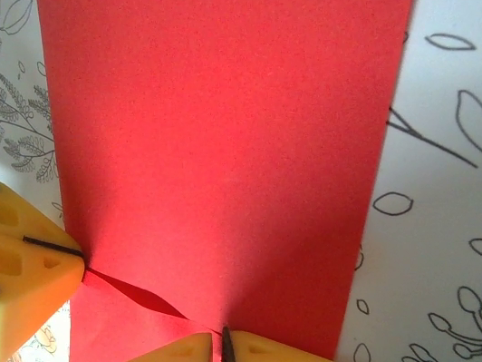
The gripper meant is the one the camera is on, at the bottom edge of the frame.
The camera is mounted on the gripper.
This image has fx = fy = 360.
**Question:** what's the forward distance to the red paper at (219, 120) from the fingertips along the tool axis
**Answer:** 11 millimeters

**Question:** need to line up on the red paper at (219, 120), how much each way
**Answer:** 1 millimeter left and 57 millimeters up

